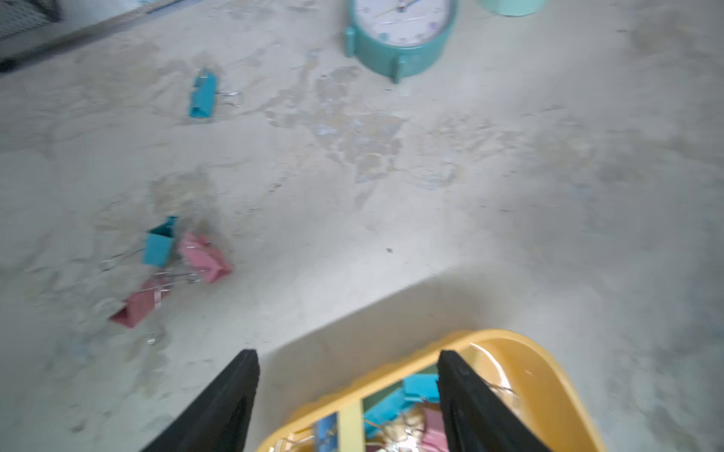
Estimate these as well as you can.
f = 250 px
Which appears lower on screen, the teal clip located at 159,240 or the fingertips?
The fingertips
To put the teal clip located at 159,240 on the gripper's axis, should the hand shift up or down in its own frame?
Down
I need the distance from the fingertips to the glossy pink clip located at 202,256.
8.2 in
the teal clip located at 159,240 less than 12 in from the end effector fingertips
Yes
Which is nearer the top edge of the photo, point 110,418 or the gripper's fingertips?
The gripper's fingertips
